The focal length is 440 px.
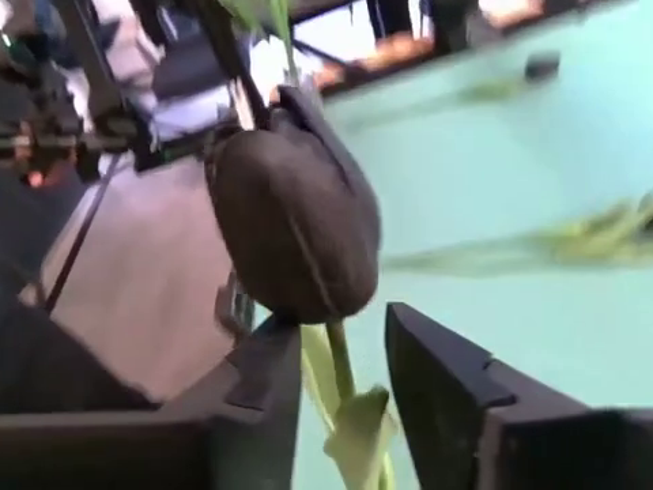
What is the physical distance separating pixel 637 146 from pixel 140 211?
2.494m

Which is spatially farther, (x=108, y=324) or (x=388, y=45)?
(x=108, y=324)

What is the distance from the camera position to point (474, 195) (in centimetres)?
56.2

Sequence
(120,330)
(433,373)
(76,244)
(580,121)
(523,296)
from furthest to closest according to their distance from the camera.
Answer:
1. (76,244)
2. (120,330)
3. (580,121)
4. (523,296)
5. (433,373)

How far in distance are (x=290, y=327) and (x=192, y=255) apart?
7.026 ft

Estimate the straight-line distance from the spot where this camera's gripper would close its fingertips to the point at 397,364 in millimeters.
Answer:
18

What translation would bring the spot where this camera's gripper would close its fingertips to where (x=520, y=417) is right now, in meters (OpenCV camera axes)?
(0.018, 0.004, -0.052)

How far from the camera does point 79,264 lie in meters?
2.393

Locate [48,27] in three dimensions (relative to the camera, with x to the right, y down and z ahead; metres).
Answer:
(-0.388, -0.302, 0.596)

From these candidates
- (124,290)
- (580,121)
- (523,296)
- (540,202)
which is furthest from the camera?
(124,290)

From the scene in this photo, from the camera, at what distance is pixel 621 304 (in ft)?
1.367

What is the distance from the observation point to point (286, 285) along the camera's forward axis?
87 mm

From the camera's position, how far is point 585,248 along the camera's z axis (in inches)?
17.71

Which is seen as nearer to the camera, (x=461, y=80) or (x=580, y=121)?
(x=580, y=121)

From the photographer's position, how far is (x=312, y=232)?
0.269ft

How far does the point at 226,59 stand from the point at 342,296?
0.738 m

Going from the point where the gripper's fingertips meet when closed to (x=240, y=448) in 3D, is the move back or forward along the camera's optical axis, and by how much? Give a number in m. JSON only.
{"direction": "back", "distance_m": 0.066}

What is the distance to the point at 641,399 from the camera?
1.183ft

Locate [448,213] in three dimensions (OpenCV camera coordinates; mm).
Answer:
(151, -40, 557)

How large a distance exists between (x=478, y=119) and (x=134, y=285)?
6.262 feet

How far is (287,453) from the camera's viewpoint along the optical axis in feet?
0.255

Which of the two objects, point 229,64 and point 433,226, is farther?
point 229,64

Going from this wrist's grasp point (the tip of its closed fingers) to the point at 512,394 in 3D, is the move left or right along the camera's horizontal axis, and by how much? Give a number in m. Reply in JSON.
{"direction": "right", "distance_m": 0.020}

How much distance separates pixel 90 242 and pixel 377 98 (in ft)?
7.475

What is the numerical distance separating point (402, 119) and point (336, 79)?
20.0 centimetres

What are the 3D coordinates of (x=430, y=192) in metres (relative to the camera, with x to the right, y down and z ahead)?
(0.137, -0.069, 0.590)

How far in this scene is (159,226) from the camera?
2.377m
